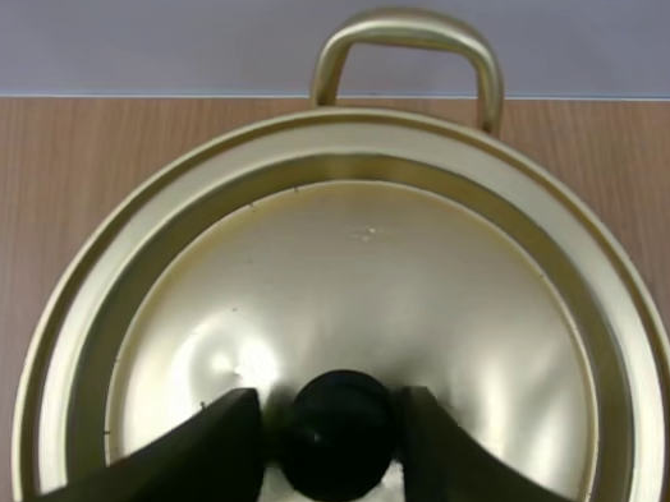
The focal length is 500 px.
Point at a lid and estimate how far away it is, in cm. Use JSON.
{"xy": [391, 245], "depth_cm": 13.7}
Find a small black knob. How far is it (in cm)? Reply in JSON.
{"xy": [338, 436], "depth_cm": 11.2}
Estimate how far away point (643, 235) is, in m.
0.209
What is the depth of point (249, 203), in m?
0.140
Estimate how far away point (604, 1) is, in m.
0.158
